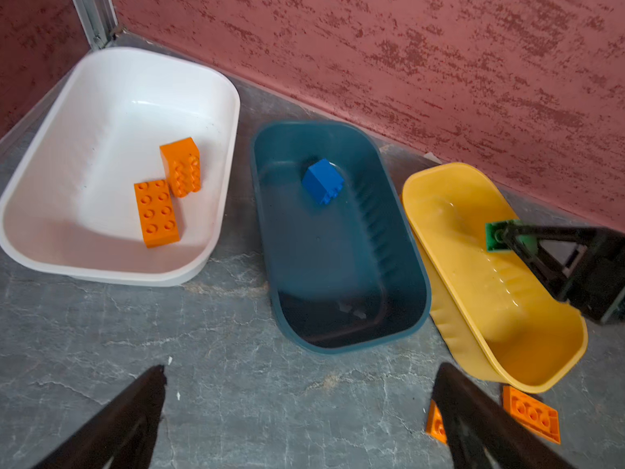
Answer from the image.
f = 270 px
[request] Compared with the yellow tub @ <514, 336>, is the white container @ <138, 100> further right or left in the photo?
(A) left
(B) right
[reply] A
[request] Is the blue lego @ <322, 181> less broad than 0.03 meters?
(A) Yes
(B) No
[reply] B
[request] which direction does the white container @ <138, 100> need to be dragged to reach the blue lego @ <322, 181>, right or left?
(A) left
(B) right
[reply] B
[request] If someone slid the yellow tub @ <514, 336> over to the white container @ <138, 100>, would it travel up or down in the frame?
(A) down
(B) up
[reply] B
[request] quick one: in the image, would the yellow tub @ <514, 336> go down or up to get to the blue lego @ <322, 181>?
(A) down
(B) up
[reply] B
